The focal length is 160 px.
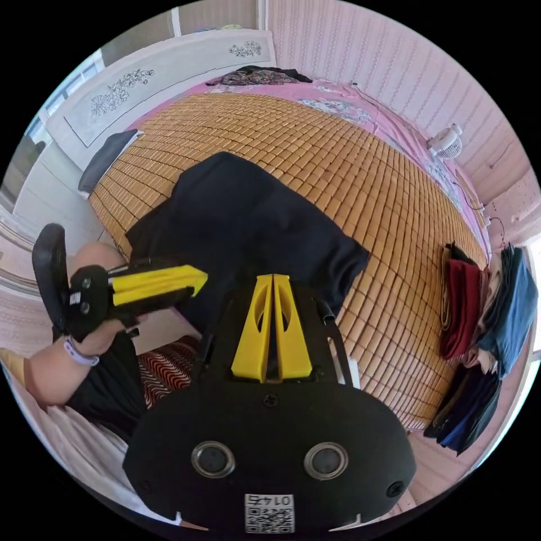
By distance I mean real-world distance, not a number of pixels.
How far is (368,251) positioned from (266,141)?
16.16 inches

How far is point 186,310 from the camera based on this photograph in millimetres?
253

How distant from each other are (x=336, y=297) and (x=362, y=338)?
0.102 metres

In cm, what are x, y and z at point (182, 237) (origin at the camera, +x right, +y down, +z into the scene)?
(-17.7, -7.5, 27.8)

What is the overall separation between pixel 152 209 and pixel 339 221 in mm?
437

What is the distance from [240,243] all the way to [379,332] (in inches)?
12.70

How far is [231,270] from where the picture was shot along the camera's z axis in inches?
10.55

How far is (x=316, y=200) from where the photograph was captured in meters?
0.319

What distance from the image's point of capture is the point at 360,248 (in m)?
0.280

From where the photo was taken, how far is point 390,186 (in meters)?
0.339

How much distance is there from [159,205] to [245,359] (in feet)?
1.306

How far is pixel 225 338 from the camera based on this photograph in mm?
70

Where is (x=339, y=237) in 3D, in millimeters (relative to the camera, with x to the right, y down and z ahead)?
(132, -73, 283)

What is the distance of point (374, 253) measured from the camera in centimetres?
28.9

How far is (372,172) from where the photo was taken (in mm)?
349

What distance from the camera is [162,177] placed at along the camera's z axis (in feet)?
1.053

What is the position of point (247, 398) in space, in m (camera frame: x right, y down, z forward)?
(-0.008, 0.042, 0.044)

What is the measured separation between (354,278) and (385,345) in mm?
159
